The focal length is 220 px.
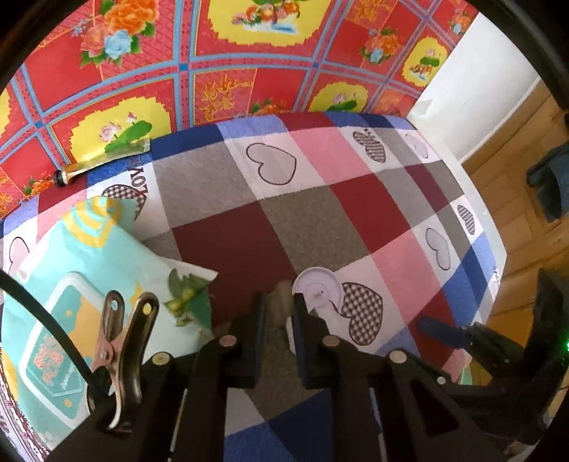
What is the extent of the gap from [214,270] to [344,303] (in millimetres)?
103

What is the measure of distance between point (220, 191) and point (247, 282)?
80 millimetres

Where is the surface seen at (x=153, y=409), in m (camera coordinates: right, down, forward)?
(-0.035, 0.048, 0.042)

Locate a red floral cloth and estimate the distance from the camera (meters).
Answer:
(213, 71), 0.153 meters

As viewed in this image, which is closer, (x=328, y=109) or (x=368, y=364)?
(x=368, y=364)

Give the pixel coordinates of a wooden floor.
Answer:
[515,177]

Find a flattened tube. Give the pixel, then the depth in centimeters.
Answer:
(103,160), 15.8 centimeters

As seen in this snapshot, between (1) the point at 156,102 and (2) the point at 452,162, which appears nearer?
(1) the point at 156,102

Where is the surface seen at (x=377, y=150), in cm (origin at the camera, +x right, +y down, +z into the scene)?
(13.8, -12.4, 25.2)

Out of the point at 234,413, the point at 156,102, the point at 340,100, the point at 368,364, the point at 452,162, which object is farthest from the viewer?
the point at 452,162

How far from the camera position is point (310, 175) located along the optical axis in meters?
0.206

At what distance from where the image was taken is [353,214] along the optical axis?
19.9cm

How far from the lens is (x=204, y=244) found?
0.156m

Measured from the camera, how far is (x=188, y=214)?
0.162 m

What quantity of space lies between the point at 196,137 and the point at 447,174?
412mm

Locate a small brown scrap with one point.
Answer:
[280,300]

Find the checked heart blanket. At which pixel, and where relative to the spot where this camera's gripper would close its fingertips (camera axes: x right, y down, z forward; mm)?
(320, 213), offset (40, -61, 60)

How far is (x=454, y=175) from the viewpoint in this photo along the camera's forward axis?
308 millimetres

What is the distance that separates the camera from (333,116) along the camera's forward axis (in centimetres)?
25.8

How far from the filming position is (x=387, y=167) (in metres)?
0.243

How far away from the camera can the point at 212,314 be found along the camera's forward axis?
0.139 metres

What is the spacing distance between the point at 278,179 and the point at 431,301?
20.3cm

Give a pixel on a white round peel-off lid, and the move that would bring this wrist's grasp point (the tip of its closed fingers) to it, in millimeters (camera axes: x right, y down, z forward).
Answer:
(318, 289), offset (33, 1, 32)
